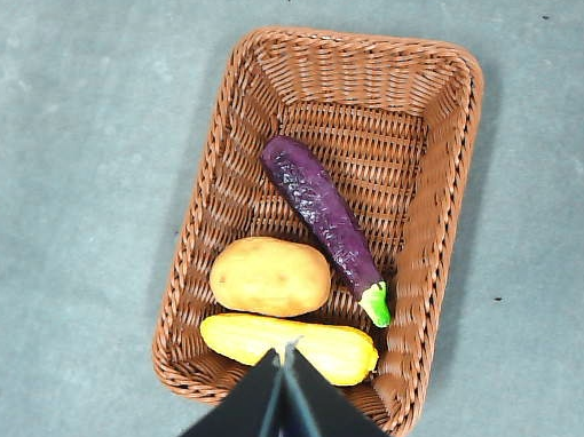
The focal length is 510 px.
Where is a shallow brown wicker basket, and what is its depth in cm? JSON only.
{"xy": [384, 106], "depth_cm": 43.4}
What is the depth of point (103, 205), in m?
0.48
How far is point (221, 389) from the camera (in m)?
0.36
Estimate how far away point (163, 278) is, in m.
0.45
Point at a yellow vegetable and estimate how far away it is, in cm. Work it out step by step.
Location: (340, 351)
Endpoints: (204, 338), (377, 360)
Apparent size = sqrt((377 - 204)^2 + (360 - 338)^2) = 174 px
Physical size ≈ 13.0 cm
Depth = focal length * physical size / apparent size = 510 * 13.0 / 174 = 38.1 cm
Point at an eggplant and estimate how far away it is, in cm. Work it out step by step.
Location: (297, 174)
Endpoints: (272, 138), (385, 298)
Apparent size = sqrt((385 - 272)^2 + (298 - 138)^2) = 196 px
Physical size ≈ 15.1 cm
Depth = focal length * physical size / apparent size = 510 * 15.1 / 196 = 39.3 cm
